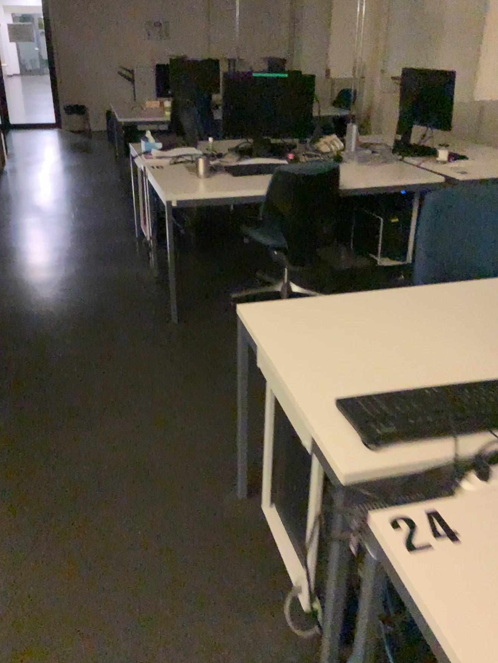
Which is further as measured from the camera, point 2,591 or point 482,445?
point 2,591

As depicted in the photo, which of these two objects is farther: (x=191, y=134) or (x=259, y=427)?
(x=191, y=134)

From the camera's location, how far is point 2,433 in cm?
242

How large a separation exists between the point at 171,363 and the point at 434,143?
9.24 feet

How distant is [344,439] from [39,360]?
7.11 feet

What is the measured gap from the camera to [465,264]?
2.05 metres

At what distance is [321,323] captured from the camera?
166 centimetres

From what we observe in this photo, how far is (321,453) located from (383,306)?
0.71 m

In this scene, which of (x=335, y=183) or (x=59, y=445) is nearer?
(x=59, y=445)

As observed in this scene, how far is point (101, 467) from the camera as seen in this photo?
2.24 m

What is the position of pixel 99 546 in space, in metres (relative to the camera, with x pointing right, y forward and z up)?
(-0.47, 1.90, -0.67)

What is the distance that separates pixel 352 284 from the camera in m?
3.81

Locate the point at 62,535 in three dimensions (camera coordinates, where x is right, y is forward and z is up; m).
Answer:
(-0.60, 1.94, -0.65)

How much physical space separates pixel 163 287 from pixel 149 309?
0.29 metres

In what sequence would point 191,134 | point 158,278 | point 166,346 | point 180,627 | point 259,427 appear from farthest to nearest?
point 191,134 > point 158,278 > point 166,346 > point 259,427 > point 180,627

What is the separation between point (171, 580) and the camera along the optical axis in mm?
1783

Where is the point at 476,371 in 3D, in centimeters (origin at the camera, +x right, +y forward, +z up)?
(54, 144, -10)

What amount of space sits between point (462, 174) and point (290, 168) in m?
1.22

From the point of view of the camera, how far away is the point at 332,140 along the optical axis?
401 cm

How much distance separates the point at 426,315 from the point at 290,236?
5.26 feet

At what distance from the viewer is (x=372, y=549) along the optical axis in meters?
1.04

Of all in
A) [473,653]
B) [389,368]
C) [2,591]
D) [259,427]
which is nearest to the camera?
[473,653]

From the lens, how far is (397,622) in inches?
57.3
